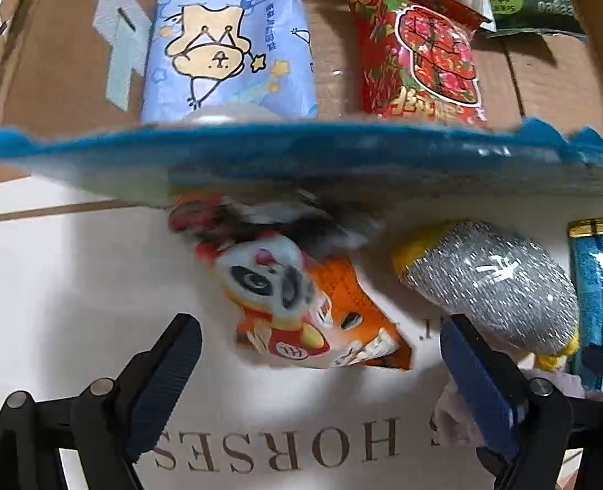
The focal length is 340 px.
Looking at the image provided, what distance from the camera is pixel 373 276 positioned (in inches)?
5.77

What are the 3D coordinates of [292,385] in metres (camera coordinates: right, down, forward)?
(-0.004, 0.062, 0.140)

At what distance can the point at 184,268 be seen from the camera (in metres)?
0.142

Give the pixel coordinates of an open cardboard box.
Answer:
(59,31)

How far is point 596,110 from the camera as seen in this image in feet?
0.513

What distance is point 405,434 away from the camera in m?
0.141

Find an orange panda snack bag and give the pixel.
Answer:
(312, 306)

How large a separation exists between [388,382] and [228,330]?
0.246ft

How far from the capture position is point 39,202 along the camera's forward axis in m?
0.140

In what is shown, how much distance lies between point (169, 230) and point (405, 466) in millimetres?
162

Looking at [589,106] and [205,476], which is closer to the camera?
[205,476]

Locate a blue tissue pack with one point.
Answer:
[229, 53]

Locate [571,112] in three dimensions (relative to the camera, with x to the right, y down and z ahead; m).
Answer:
(0.176, -0.084, 0.156)

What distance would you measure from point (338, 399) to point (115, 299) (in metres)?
0.111

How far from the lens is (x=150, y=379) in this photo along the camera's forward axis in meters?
0.071

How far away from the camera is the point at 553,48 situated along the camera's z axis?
0.159m

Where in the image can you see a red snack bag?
(422, 59)

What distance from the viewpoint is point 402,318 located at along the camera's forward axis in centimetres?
14.6
